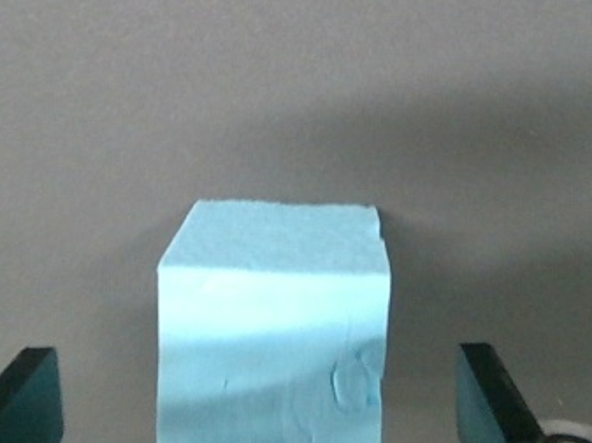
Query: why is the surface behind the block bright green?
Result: It isn't green, the surface is a plain grey.
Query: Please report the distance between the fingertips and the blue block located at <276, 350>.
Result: Approximately 0.5 inches.
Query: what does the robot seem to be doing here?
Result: lining up to grasp a block
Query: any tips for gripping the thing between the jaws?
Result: Close slowly with light force on its sides, since the surface looks dented and could mark further.
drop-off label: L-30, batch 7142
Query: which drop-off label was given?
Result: L-30
